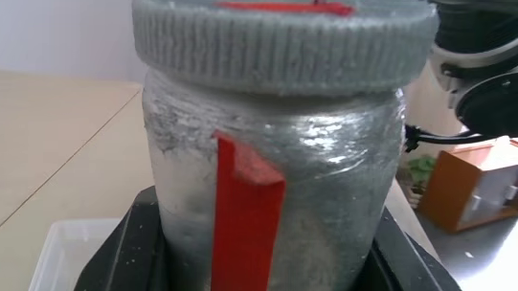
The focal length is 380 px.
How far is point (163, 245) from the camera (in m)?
0.069
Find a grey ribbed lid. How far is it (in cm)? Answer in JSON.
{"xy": [283, 33], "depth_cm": 4.9}
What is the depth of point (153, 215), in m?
0.072
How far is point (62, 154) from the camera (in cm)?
46.0
